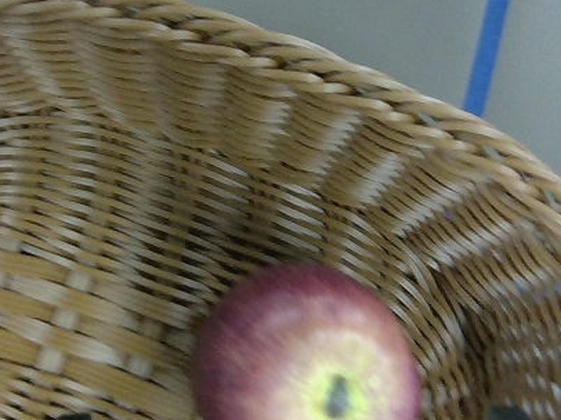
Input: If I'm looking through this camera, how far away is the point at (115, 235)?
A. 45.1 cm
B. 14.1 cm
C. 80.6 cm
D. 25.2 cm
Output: D
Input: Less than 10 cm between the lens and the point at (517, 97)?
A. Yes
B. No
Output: B
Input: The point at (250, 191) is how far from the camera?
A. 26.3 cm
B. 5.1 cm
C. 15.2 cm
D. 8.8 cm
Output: A
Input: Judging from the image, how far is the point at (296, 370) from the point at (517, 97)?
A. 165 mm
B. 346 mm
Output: A
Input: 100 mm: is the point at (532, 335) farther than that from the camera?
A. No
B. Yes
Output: B
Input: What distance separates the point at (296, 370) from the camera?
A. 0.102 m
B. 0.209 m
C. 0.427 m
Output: B
